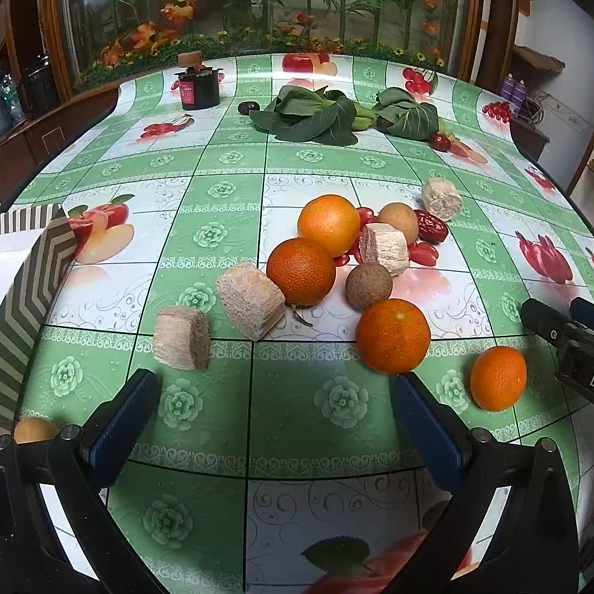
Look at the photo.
The real-world width of the chunk near (252, 299) is close to 31 millimeters.
Measured from the camera, the chunk near (252, 299) is 112 millimeters away.
The camera sees the small orange near (498, 374) at a depth of 91 millimeters.
